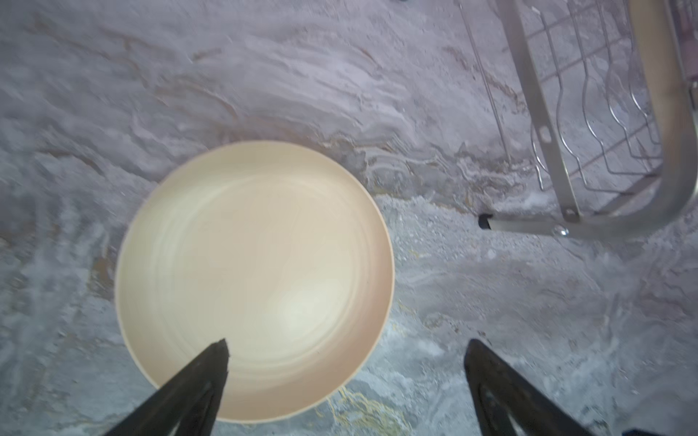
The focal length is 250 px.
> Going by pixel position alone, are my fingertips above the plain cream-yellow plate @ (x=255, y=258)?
no
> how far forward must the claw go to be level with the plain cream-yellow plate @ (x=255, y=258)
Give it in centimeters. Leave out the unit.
10.9
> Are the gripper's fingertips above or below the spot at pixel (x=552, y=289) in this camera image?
below
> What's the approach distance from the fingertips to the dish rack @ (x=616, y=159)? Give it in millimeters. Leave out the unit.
239
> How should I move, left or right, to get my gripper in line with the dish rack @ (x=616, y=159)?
right
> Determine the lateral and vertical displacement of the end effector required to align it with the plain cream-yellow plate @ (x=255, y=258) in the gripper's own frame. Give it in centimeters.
7.5 left / 3.6 down
